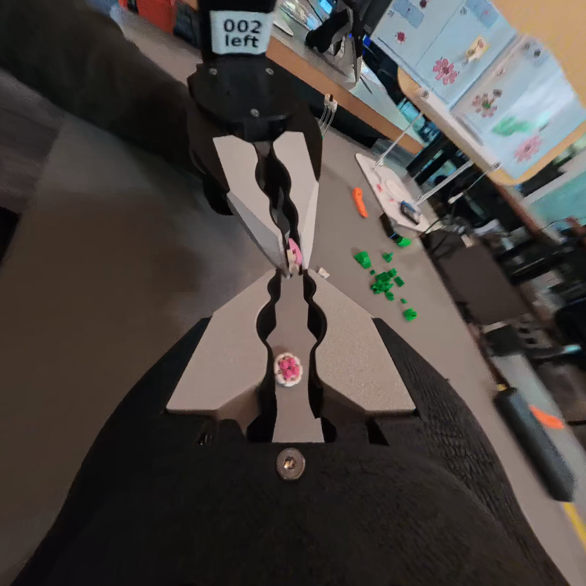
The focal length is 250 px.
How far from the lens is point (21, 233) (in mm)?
167

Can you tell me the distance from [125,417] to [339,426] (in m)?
0.058

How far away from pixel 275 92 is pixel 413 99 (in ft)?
1.402

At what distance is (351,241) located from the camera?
389 millimetres

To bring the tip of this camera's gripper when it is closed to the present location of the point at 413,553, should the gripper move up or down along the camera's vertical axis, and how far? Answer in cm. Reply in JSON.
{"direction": "down", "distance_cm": 5.5}

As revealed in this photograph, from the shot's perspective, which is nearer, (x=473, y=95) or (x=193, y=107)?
(x=193, y=107)

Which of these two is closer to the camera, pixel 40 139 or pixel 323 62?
pixel 323 62

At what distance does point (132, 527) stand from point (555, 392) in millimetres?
3466

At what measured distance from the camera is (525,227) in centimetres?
138.5

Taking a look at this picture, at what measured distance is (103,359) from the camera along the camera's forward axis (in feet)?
0.513

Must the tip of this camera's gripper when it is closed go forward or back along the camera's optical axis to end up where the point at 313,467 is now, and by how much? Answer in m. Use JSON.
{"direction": "back", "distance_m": 0.104}

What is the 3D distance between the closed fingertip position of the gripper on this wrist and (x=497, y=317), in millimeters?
538

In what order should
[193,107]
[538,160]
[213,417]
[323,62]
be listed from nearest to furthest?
1. [213,417]
2. [193,107]
3. [538,160]
4. [323,62]

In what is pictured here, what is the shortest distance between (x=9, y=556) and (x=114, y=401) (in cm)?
6.6

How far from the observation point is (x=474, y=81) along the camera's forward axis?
427 millimetres

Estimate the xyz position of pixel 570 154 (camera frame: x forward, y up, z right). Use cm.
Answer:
(282.7, 158.8, 319.6)

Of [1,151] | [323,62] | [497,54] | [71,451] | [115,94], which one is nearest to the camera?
[71,451]

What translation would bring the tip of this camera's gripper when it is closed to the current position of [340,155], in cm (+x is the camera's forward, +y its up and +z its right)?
(39.5, 29.4, 10.5)

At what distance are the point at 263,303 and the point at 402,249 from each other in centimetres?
43.6

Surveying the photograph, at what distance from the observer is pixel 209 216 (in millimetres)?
263

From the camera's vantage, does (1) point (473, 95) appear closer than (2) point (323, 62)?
Yes

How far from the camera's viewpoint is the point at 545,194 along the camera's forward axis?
2965 millimetres

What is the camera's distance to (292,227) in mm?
160

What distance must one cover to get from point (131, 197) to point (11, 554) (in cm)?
23.4

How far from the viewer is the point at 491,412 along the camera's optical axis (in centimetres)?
35.2

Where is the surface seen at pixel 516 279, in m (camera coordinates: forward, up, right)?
(1.627, 0.088, 1.481)

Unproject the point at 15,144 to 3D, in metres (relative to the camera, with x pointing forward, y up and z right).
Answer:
(0.881, 0.531, -0.993)
